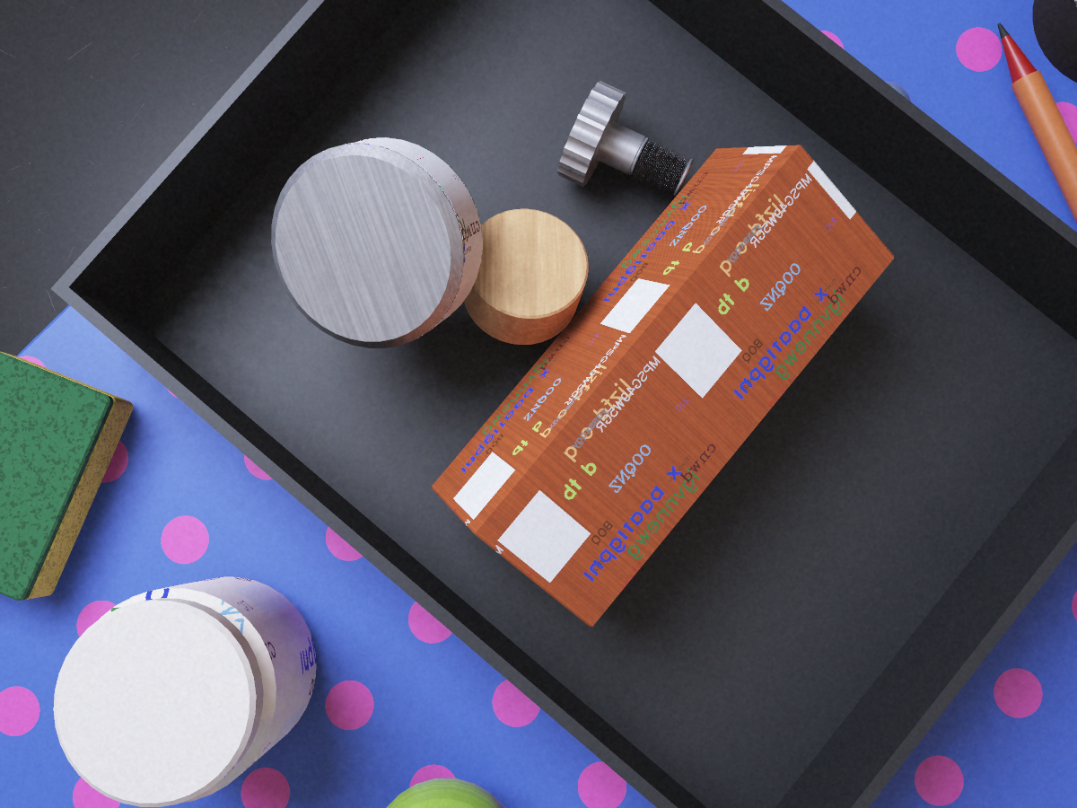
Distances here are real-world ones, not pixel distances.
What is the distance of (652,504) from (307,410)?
0.595ft

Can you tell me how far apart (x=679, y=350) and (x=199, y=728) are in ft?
0.788

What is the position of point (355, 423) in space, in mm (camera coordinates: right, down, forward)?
(-89, 9, 529)

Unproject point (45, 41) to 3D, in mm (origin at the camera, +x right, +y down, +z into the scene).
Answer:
(-587, -431, 1291)

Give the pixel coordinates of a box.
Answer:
(664, 373)

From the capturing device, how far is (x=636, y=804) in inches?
20.20

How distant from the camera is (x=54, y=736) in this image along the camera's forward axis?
20.35 inches

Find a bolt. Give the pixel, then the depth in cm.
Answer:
(616, 144), 50.8 cm

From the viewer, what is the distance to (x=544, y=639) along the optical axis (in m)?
0.518

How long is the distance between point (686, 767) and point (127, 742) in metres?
0.250

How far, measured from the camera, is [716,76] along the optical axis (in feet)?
1.790

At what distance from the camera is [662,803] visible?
44.1 cm

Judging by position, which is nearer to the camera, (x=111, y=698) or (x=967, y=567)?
(x=111, y=698)

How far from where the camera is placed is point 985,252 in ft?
1.716

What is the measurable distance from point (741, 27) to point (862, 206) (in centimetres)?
10.7

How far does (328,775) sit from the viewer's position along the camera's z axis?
1.689 feet

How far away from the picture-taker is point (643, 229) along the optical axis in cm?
53.8

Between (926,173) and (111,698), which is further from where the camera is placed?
(926,173)
